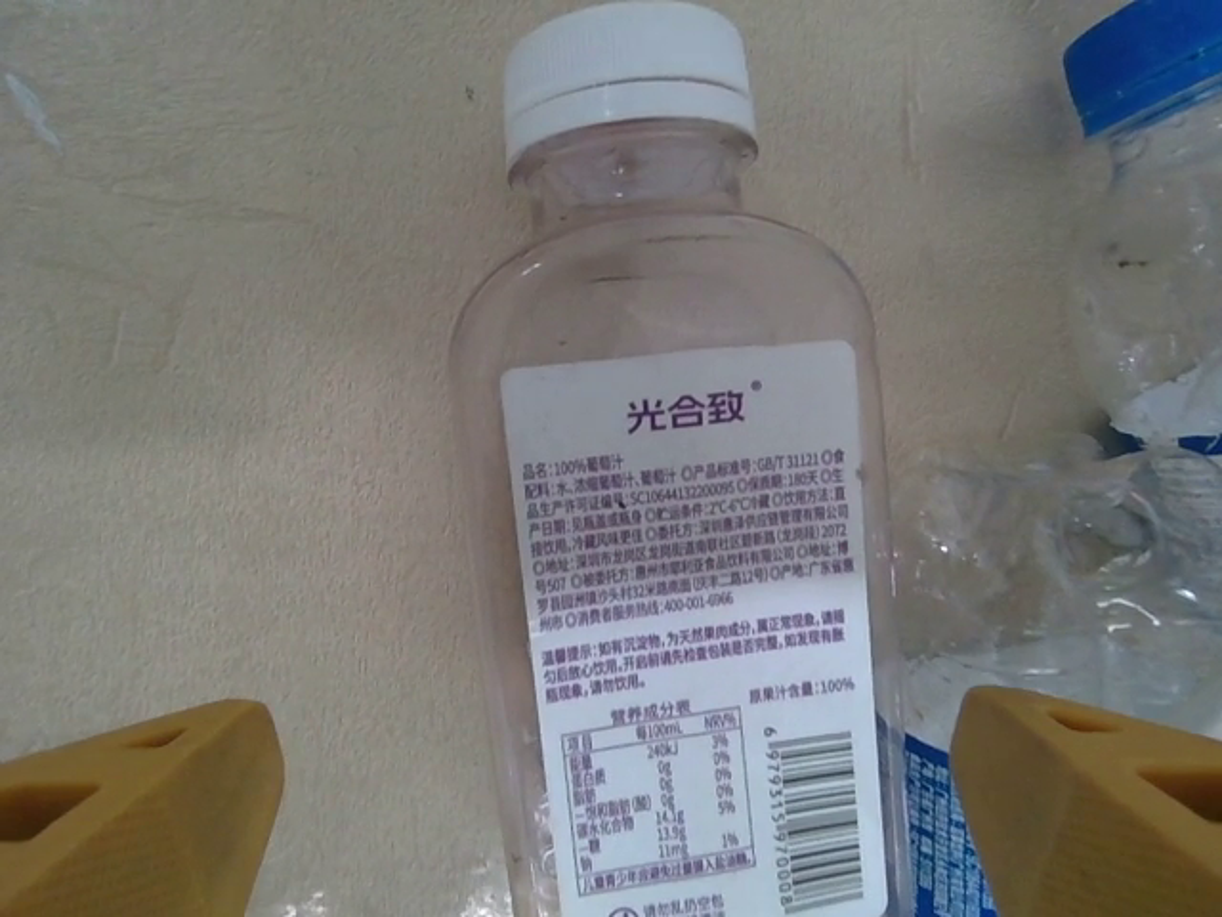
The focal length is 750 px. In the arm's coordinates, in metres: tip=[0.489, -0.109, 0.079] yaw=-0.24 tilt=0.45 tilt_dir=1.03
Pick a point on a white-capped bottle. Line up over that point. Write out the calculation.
White-capped bottle: at (669, 535)
Where the gripper would land: (594, 682)
Offset right in the image ≈ 0.011 m
Offset up in the image ≈ 0.021 m
Image right, in the arm's axes = (cos(yaw), sin(yaw)) = (cos(-0.24), sin(-0.24)) = (0.971, -0.238)
Image up, in the arm's axes = (-sin(yaw), cos(yaw)) = (0.238, 0.971)
Move = offset right × image right + offset up × image up = 0.011 × (0.971, -0.238) + 0.021 × (0.238, 0.971) = (0.016, 0.018) m
New position = tip + move = (0.489, -0.109) + (0.016, 0.018) = (0.505, -0.091) m
Length of the move = √(0.016² + 0.018²) = 0.024 m
Lined up already (within 0.02 m)? 0.024 ≥ 0.02, so no
